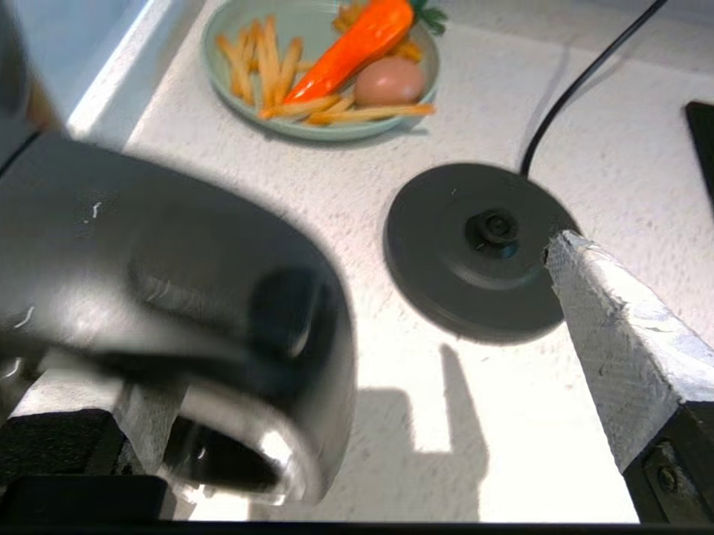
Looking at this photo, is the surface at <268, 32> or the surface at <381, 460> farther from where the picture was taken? The surface at <268, 32> is further away.
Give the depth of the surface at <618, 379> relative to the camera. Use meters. The surface at <618, 379> sits about 0.098m away.
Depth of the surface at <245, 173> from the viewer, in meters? Looks like 0.353m.
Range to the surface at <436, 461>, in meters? It's 0.268m away.
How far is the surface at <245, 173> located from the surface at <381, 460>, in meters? Straight line: 0.220m.
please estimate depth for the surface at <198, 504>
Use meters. Depth: 0.237m.
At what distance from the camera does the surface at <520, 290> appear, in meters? Its depth is about 0.311m.
